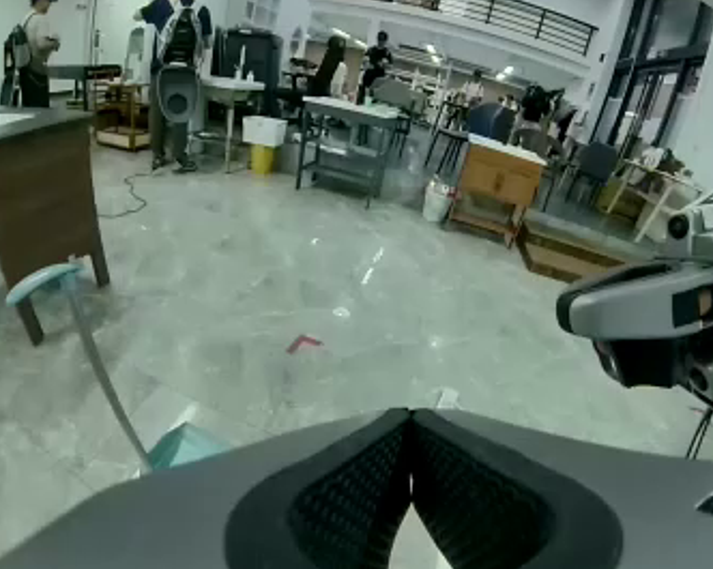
Q: Can you tell how much farther the camera is from the surface at (346, 256) than from the surface at (213, 355)? Give it in m. Answer in JSON.
A: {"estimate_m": 0.74}
Q: what depth is the surface at (565, 333) at
Give it in m. Answer in JSON.
A: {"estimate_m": 1.58}
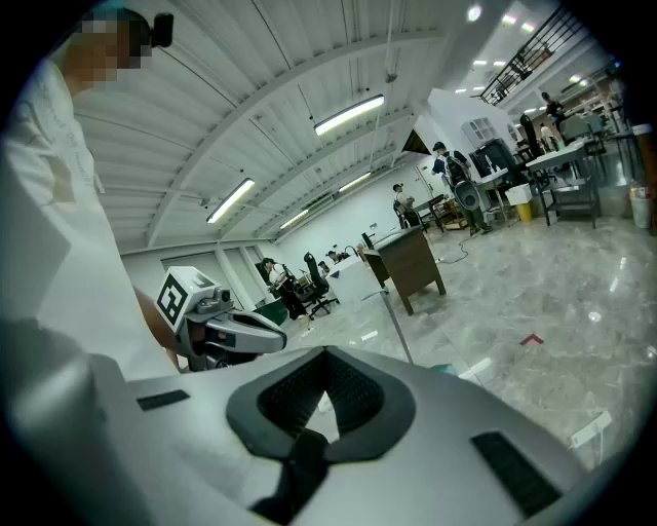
Q: Can you tell how much farther the camera is from the surface at (401, 142) than from the surface at (279, 139)? Give it in m. Answer in JSON.
A: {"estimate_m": 1.47}
Q: what depth is the surface at (443, 245) at
Give it in m. Answer in JSON.
A: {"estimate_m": 2.52}
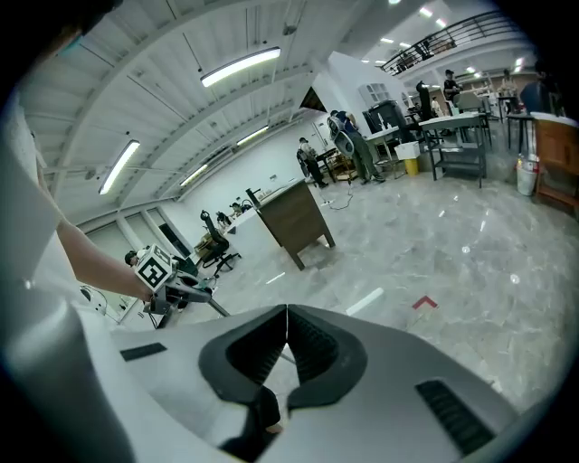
Q: Can you tell how much farther the camera is from the surface at (397, 154) than from the surface at (318, 290)? Give it in m. Answer in JSON.
A: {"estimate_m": 0.58}
Q: what depth is the surface at (326, 226) at
Give it in m. Answer in JSON.
A: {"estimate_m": 1.30}
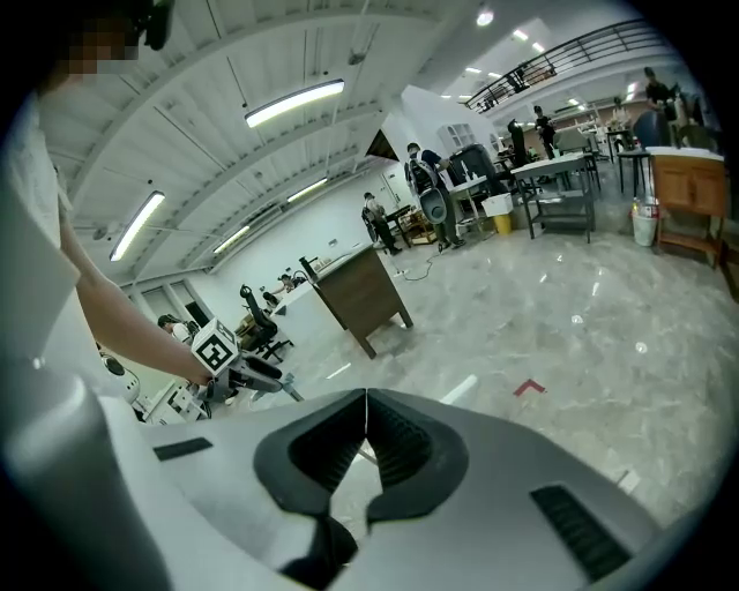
Q: Can you tell how much farther the camera is from the surface at (281, 342) than from the surface at (226, 343)? Give it in m. Answer in JSON.
A: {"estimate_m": 2.31}
Q: what depth is the surface at (305, 311) at
Give it in m. Answer in JSON.
A: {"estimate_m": 2.28}
